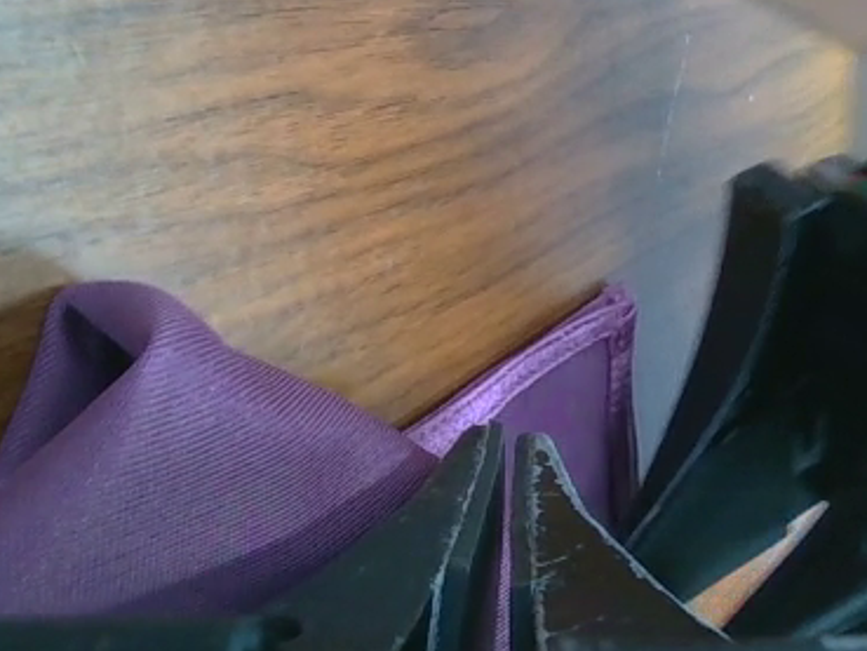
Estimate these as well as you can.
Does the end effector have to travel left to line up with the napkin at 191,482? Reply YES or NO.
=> YES.
